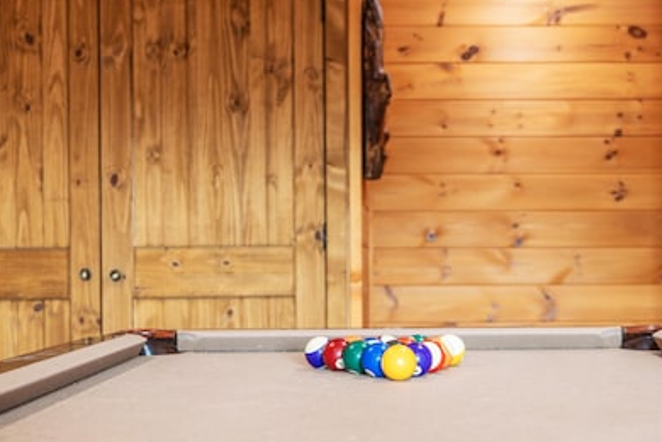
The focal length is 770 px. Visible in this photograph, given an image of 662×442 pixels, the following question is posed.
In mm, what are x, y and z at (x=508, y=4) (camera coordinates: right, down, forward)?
(849, -1034, 3640)

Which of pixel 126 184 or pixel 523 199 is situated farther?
pixel 523 199

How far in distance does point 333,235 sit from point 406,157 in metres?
0.91

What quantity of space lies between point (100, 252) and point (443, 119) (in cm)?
166

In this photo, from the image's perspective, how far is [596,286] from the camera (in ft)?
11.6

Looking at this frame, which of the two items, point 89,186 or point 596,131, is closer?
point 89,186

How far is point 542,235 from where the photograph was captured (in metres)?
3.58

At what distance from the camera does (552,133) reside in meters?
3.60

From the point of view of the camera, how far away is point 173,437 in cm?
98

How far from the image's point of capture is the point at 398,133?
367cm

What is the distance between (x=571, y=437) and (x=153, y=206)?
2292mm

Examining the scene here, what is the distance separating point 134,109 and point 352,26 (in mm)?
874

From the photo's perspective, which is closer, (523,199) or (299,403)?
(299,403)

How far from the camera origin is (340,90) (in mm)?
2924

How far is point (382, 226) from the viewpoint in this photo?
3645mm

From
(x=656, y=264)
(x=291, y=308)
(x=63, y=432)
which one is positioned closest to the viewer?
(x=63, y=432)

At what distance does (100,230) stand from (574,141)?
2.16 metres

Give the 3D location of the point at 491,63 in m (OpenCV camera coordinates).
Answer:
(0.77, -0.75, 3.64)

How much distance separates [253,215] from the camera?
2937 millimetres

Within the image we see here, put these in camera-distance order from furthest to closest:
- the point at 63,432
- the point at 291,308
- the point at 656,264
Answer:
the point at 656,264 → the point at 291,308 → the point at 63,432

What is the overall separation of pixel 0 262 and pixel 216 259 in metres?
0.80

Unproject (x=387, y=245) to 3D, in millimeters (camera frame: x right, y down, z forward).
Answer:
(273, 118, 3642)

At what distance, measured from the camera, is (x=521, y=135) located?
11.9 feet
